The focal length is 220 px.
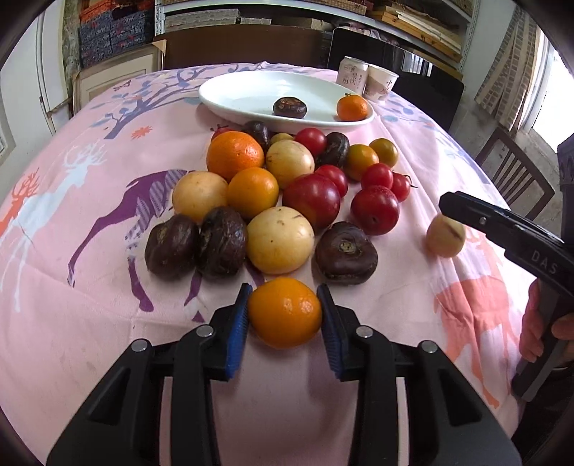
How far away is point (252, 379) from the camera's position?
99 mm

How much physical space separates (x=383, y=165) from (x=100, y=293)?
0.241 metres

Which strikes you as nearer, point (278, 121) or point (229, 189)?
point (229, 189)

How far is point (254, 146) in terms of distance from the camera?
15.8 cm

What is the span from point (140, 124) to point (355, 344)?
1.145 ft

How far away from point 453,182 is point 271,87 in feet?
1.126

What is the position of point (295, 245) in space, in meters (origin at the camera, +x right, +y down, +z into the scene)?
(0.007, 0.005, 0.125)

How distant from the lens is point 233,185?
0.443 feet

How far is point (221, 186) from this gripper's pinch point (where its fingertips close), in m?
0.082

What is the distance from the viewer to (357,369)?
6.2 cm

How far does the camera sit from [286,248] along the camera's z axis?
0.404 ft

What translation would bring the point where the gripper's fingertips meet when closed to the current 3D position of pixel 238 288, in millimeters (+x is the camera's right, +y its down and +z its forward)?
(-28, -3, 0)

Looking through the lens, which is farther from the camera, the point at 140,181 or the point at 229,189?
the point at 140,181

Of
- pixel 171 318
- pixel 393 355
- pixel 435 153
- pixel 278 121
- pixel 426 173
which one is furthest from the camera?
pixel 435 153

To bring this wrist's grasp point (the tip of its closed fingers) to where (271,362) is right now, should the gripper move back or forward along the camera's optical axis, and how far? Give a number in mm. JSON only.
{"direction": "back", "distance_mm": 25}

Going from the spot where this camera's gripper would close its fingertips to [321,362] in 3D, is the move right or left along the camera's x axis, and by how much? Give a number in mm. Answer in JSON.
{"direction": "right", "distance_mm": 21}

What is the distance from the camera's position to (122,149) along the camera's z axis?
20.1 cm

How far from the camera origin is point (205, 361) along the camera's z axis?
63mm

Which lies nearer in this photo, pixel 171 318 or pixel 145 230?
pixel 171 318

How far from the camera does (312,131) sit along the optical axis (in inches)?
7.15

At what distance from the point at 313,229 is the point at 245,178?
0.190 ft

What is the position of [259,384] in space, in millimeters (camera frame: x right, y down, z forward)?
(-13, 79, 98)

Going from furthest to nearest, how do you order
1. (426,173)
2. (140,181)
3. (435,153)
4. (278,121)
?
1. (435,153)
2. (426,173)
3. (278,121)
4. (140,181)

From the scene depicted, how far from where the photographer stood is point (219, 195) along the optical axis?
0.143 m

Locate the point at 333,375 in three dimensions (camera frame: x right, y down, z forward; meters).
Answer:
(0.028, 0.078, 0.103)

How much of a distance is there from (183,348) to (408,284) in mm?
150

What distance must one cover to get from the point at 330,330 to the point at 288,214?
0.071 metres
